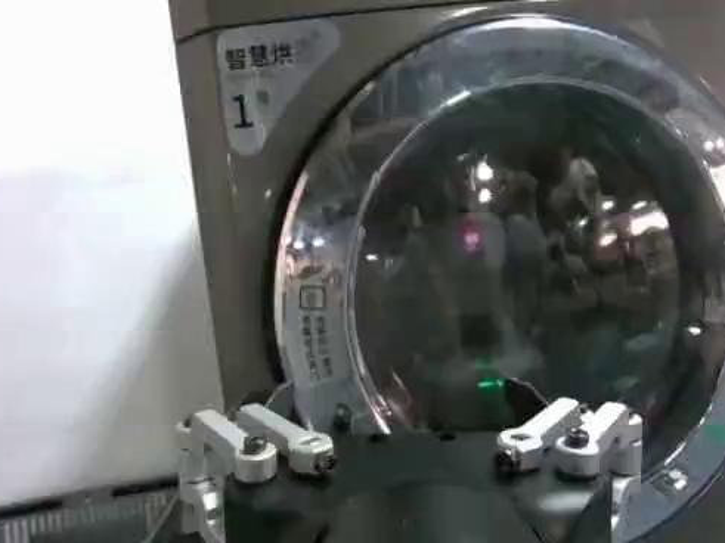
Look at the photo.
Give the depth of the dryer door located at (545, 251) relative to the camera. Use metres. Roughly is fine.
0.52 m
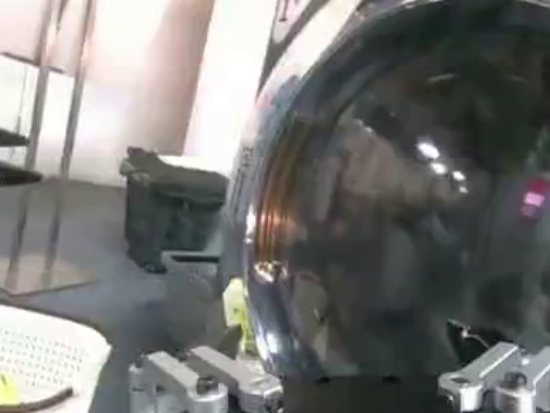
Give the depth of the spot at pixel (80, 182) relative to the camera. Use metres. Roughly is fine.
3.17 m
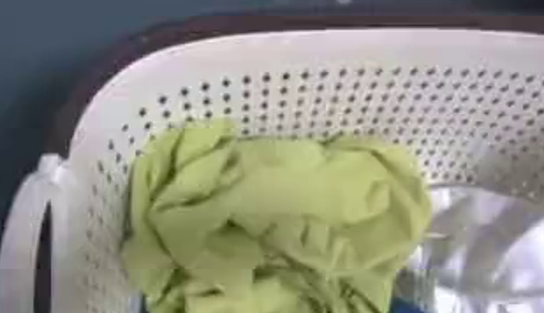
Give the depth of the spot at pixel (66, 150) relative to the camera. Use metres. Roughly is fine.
0.30 m
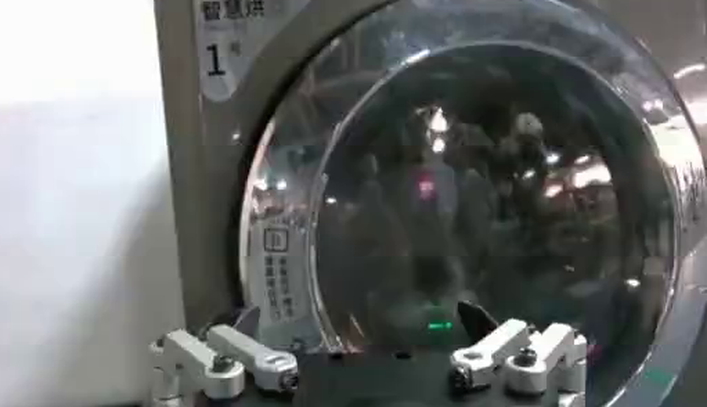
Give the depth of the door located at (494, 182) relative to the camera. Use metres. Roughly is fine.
0.53 m
